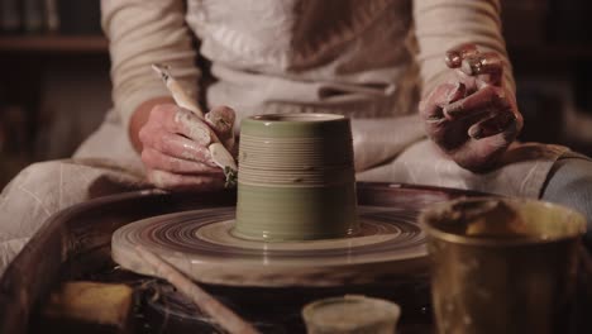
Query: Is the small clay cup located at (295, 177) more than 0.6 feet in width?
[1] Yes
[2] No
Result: 2
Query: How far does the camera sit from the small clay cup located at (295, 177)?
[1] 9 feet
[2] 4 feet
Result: 2
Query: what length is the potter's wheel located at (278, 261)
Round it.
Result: 1 foot
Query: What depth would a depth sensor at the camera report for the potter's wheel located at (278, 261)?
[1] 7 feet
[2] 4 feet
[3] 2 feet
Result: 2
